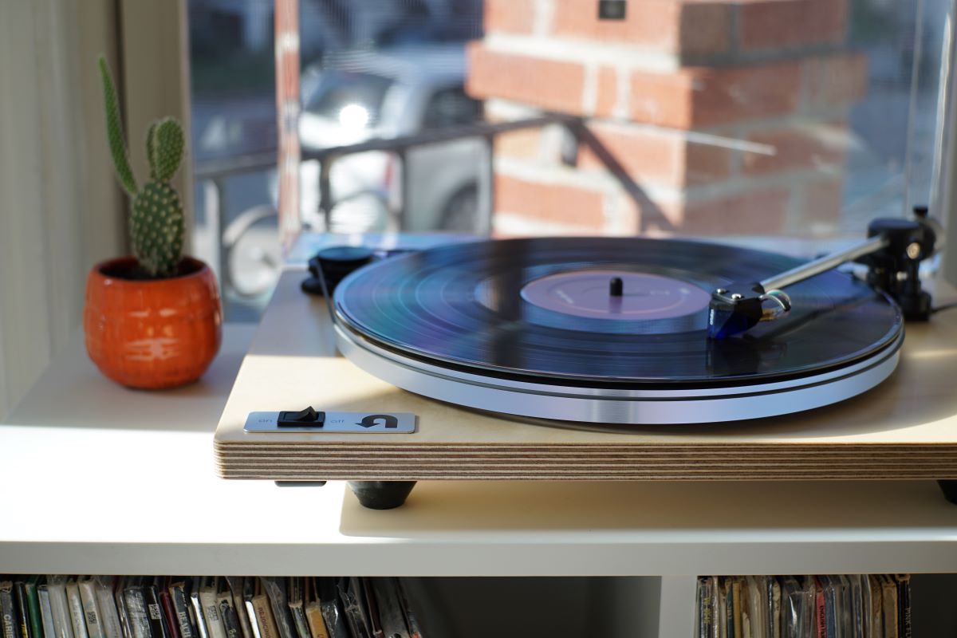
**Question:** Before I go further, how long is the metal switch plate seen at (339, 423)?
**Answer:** That's around 79mm.

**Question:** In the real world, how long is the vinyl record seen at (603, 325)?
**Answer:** I make the vinyl record seen at (603, 325) about 297mm.

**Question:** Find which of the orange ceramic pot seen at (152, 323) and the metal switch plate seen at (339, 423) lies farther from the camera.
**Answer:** Looks like the orange ceramic pot.

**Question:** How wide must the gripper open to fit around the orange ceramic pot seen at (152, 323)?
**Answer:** I'd say 80mm.

